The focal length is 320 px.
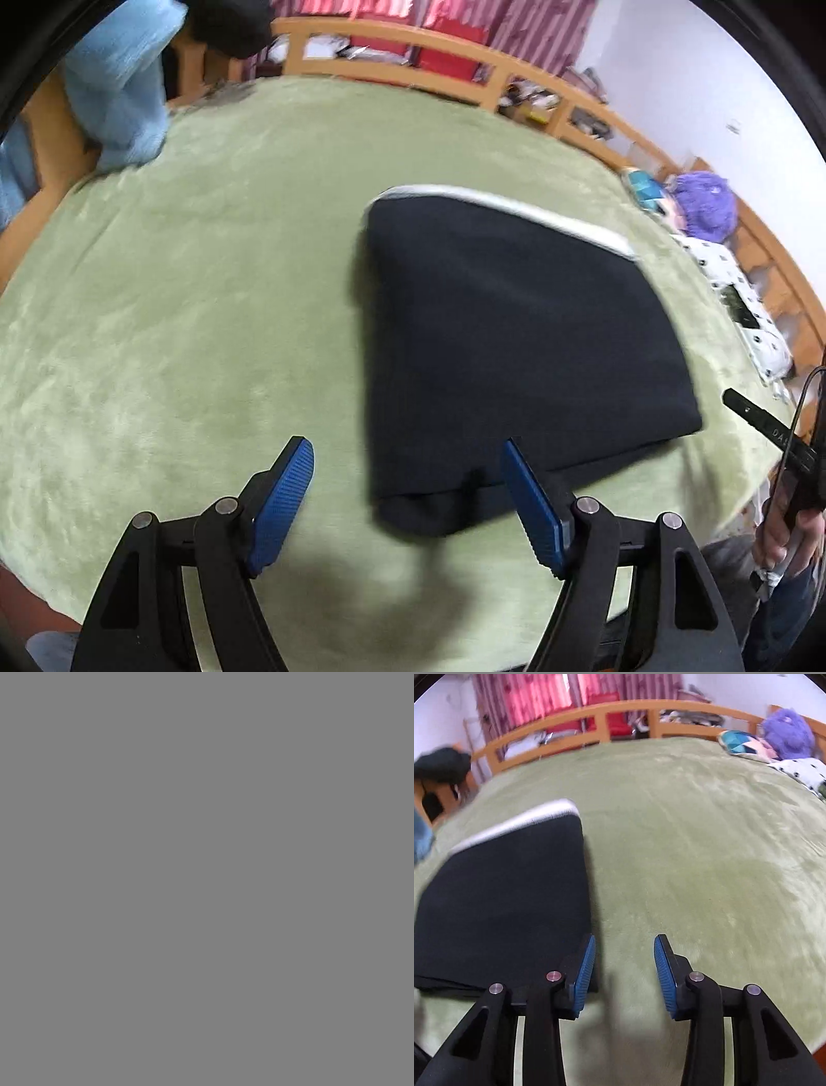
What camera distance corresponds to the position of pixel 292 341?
0.212 m

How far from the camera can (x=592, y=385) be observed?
0.186m

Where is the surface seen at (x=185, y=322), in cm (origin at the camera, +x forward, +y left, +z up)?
(19.8, 16.8, 2.8)

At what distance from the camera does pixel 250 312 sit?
217 mm

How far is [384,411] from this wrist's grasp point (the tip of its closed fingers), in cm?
4.5

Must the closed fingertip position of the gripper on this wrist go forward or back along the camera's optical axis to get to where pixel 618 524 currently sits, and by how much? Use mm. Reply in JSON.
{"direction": "back", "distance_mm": 70}

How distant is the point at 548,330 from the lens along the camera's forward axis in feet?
0.651

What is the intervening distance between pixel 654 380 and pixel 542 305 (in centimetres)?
12.6

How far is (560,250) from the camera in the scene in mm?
252

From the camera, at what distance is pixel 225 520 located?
0.065 m

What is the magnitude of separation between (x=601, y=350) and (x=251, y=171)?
0.447 meters

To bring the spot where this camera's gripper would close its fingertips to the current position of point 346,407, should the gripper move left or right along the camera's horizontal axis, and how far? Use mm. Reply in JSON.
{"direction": "left", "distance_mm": 38}

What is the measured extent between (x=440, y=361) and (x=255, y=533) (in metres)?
0.128

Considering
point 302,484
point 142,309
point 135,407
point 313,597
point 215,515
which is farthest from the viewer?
point 142,309

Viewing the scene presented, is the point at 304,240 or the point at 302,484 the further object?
the point at 304,240

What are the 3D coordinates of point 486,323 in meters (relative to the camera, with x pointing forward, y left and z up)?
(0.187, -0.048, 0.021)

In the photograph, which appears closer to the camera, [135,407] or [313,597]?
[313,597]

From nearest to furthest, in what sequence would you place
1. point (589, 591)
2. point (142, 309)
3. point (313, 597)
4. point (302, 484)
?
point (589, 591)
point (302, 484)
point (313, 597)
point (142, 309)

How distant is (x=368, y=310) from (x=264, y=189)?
0.227 m

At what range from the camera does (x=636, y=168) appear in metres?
0.875

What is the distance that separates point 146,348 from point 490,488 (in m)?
0.248

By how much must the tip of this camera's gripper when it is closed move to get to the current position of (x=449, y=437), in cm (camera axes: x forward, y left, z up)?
(2.6, -2.1, -0.4)

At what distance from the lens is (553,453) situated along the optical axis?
158 mm

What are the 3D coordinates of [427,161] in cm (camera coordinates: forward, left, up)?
(44.8, -3.2, 32.1)

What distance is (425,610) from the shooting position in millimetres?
136

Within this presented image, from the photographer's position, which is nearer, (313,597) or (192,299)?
(313,597)

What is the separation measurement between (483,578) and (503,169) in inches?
25.06
